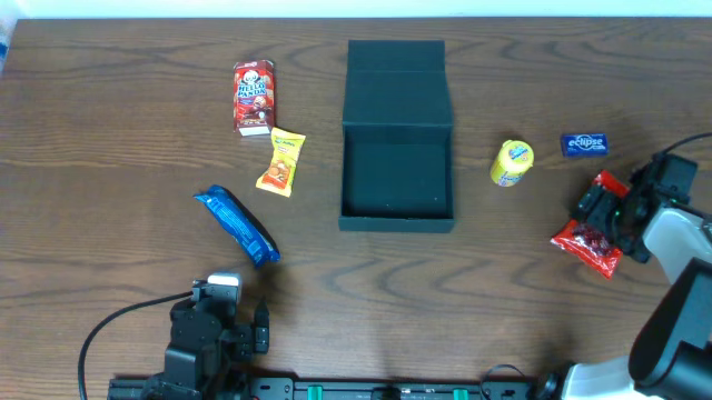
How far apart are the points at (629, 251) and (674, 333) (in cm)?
40.1
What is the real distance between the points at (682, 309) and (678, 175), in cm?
31.8
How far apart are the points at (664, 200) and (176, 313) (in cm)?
66.3
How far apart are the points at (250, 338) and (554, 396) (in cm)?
42.0
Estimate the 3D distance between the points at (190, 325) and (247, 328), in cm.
11.1
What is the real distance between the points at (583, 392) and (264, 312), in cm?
42.7
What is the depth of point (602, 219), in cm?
81.4
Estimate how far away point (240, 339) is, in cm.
70.0
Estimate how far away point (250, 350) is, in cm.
70.9
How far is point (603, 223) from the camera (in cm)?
81.3
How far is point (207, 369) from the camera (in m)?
0.589
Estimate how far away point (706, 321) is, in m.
0.436
